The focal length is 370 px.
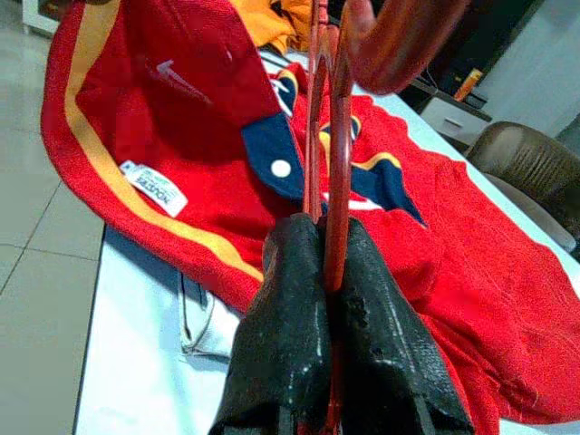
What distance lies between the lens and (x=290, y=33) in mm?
821

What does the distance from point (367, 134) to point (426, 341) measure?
1.620 ft

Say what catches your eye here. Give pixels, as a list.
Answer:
- red hanger [337, 136]

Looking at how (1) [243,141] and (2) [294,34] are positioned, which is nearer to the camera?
(1) [243,141]

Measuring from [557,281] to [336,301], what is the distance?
479 millimetres

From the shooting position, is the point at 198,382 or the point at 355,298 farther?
the point at 198,382

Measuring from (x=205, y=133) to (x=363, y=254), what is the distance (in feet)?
0.742

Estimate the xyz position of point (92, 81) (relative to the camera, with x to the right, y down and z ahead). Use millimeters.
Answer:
(-130, -87, 241)

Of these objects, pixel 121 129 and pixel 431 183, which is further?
pixel 431 183

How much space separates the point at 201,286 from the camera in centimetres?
21.3

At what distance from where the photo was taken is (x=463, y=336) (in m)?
0.241

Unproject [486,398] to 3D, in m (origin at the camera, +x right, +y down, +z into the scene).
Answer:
(0.119, 0.113, 0.222)

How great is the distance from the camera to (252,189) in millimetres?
252

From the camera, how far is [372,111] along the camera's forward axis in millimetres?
676

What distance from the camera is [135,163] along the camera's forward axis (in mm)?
256

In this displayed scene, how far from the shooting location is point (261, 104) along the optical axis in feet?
0.878

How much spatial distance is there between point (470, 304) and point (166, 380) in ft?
0.678

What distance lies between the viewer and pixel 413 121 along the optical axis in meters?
0.850
